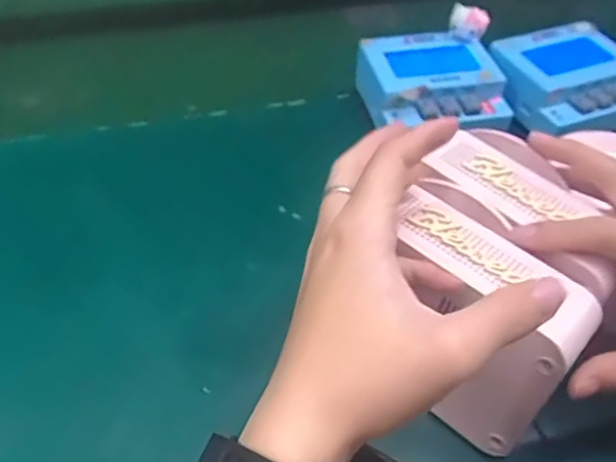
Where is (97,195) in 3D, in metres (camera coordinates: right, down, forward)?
(-0.238, -0.040, 0.693)

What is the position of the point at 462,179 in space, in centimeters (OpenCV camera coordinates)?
(8.2, -2.7, 32.5)

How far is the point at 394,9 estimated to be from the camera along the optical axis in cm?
72.8

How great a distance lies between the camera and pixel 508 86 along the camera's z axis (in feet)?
1.597

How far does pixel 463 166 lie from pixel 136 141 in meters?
0.402

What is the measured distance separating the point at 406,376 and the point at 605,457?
190mm

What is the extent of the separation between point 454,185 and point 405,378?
0.472 ft

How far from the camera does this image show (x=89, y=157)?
668 millimetres

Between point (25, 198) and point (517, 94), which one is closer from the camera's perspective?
point (517, 94)

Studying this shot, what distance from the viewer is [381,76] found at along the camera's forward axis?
0.478 metres

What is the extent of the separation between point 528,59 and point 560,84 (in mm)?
44

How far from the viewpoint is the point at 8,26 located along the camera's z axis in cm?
61.8

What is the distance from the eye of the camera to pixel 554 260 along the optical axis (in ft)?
0.957

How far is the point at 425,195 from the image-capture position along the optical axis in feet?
1.034

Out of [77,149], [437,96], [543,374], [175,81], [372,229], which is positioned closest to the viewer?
[372,229]

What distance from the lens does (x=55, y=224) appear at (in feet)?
2.364

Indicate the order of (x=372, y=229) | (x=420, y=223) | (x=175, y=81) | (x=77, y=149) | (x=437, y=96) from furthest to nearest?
1. (x=175, y=81)
2. (x=77, y=149)
3. (x=437, y=96)
4. (x=420, y=223)
5. (x=372, y=229)

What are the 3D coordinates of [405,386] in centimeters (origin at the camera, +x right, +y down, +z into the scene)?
(3.2, 5.1, 20.3)

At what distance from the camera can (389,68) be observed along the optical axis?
18.99 inches

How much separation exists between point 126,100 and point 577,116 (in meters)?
0.531

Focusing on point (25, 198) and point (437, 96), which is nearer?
point (437, 96)

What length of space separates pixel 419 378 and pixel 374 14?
1.998ft
